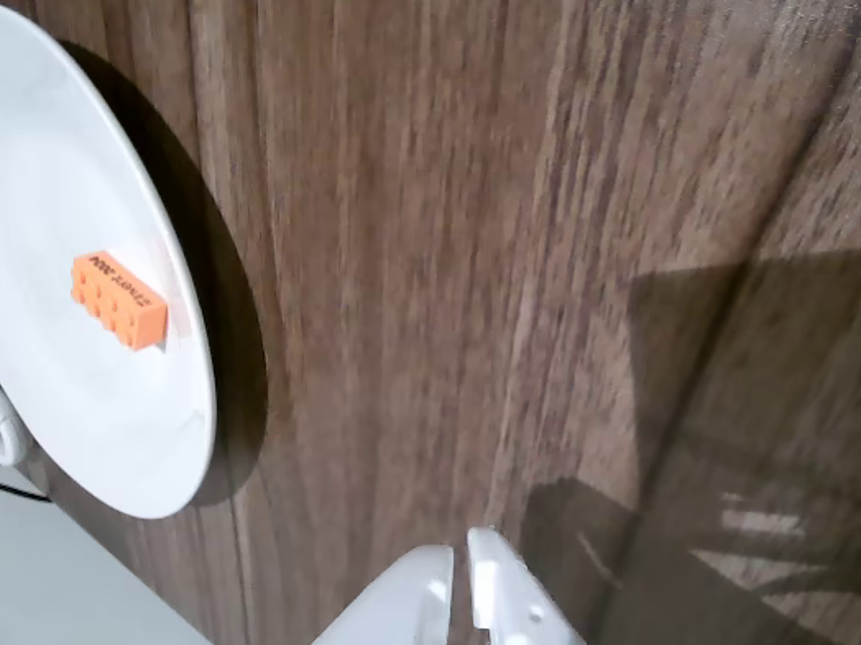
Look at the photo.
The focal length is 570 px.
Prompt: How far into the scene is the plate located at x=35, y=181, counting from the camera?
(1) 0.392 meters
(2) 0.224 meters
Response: (2) 0.224 meters

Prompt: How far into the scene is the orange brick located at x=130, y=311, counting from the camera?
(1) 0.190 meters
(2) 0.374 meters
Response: (1) 0.190 meters

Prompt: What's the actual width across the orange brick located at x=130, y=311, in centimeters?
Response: 1.9 centimeters

